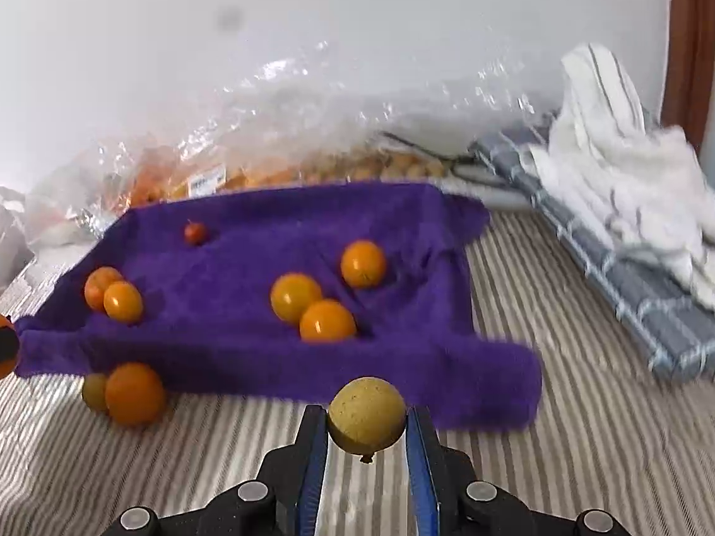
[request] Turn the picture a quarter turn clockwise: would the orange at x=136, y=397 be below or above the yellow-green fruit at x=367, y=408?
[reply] above
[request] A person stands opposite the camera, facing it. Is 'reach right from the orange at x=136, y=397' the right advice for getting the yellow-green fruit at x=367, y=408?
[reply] no
